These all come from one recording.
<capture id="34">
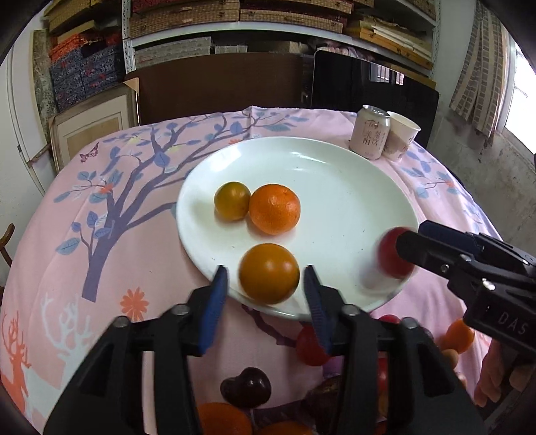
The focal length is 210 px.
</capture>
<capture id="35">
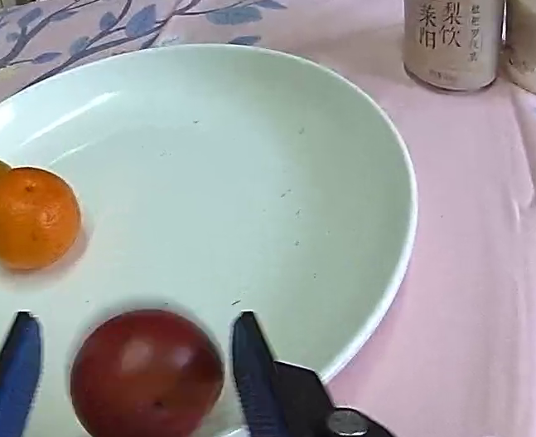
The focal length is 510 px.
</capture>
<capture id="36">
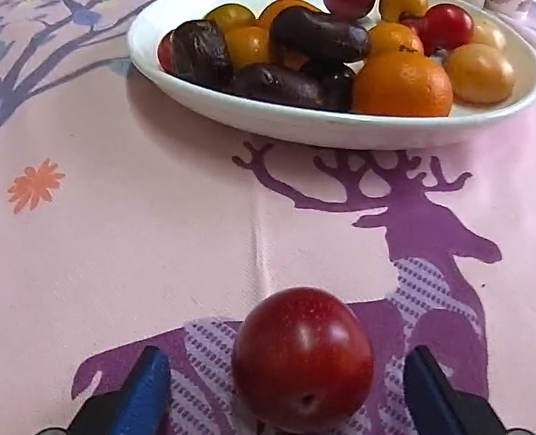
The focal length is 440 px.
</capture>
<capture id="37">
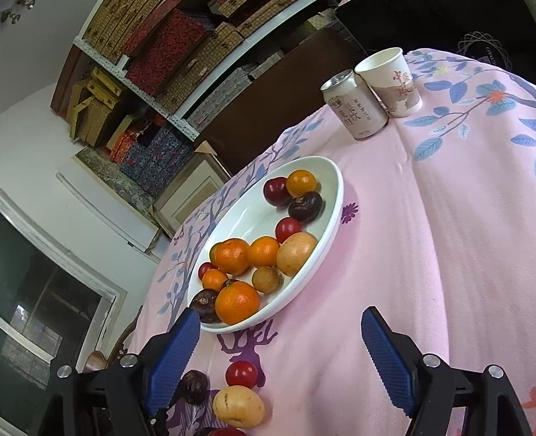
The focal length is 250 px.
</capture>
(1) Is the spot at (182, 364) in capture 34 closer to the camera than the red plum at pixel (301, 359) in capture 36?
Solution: Yes
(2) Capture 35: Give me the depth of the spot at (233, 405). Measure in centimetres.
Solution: 15.0
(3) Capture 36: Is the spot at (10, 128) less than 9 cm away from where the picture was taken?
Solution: No
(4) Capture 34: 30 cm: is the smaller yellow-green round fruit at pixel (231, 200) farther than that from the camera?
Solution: No
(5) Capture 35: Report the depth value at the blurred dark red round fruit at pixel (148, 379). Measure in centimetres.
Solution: 11.0
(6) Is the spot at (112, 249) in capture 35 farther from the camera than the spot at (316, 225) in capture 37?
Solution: No
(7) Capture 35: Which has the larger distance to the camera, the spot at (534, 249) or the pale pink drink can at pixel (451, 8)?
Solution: pale pink drink can at pixel (451, 8)
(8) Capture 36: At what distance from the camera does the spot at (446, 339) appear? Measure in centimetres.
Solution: 13.8
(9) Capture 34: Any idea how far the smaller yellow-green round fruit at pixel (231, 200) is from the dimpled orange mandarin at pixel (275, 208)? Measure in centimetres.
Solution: 4.2
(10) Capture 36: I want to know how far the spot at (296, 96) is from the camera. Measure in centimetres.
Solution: 17.3
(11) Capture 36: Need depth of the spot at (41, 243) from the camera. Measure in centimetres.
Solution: 16.9
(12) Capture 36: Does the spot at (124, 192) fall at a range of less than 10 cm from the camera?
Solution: No
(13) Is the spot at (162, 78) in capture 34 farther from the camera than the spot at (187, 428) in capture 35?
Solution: Yes
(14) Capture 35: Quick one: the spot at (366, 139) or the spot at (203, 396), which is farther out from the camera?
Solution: spot at (366, 139)
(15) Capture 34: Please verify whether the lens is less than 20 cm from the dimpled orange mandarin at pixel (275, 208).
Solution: Yes
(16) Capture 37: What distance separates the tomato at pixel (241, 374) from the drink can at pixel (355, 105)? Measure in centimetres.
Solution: 33.1
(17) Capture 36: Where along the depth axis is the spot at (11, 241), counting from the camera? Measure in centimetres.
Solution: 17.0
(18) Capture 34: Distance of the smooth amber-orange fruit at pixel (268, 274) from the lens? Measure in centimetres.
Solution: 10.6
